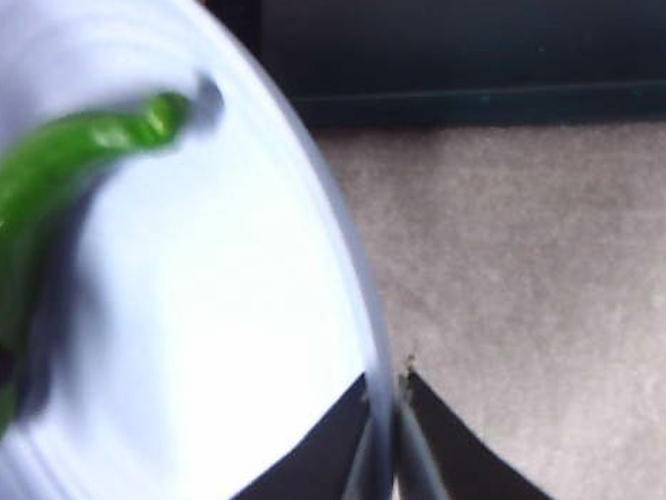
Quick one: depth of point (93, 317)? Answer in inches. 7.7 in
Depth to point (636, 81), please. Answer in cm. 19.5 cm
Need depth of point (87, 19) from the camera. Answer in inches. 6.3 in
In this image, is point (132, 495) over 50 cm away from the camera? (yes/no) no
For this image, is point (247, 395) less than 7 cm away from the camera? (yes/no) no
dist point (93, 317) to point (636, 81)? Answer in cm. 18.1 cm
